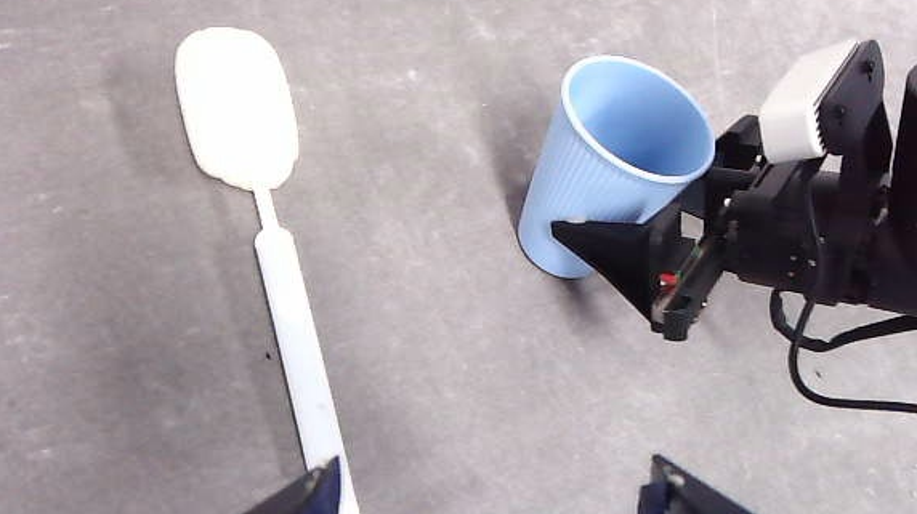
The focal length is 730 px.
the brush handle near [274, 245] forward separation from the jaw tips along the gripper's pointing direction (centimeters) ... 24.9
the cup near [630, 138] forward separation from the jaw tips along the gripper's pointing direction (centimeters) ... 31.6
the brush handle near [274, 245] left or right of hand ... left
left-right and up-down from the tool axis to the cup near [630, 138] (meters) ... 0.078 right, then 0.032 up
